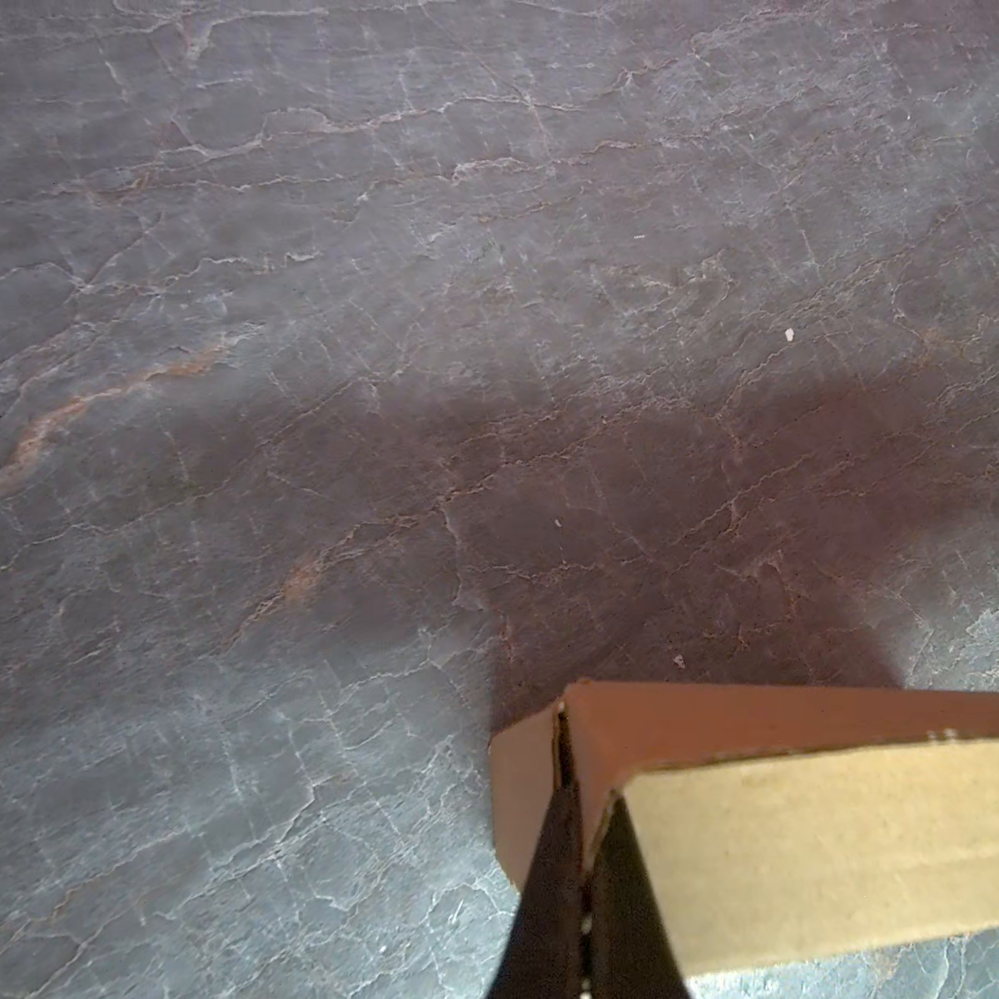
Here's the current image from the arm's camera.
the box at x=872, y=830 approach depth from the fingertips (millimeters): 7
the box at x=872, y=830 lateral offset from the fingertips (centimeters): right by 5.6
